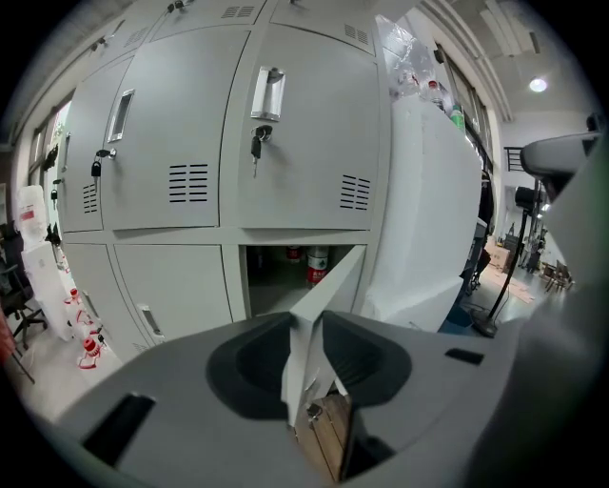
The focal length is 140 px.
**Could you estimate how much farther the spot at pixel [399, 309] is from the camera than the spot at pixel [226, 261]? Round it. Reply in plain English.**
From the viewpoint, the spot at pixel [399, 309] is farther than the spot at pixel [226, 261] by approximately 3 inches.

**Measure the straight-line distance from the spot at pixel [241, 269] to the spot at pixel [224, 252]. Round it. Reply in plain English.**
Taking depth into account, the spot at pixel [241, 269] and the spot at pixel [224, 252] are 2 inches apart.

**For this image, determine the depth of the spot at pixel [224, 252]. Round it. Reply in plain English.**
The distance between the lens and the spot at pixel [224, 252] is 9 inches.

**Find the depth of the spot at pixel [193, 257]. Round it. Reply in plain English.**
Looking through the camera, the spot at pixel [193, 257] is about 8 inches away.

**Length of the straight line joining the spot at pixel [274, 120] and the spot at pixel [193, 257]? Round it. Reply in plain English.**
The actual distance between the spot at pixel [274, 120] and the spot at pixel [193, 257] is close to 10 inches.

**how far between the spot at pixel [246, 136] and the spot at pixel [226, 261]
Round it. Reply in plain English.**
The direct distance between the spot at pixel [246, 136] and the spot at pixel [226, 261] works out to 8 inches.

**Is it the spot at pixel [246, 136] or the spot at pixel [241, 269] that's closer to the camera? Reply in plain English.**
From the camera's viewpoint, the closer of the spot at pixel [246, 136] and the spot at pixel [241, 269] is the spot at pixel [246, 136].

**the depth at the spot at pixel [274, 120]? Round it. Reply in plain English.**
Looking through the camera, the spot at pixel [274, 120] is about 7 inches away.

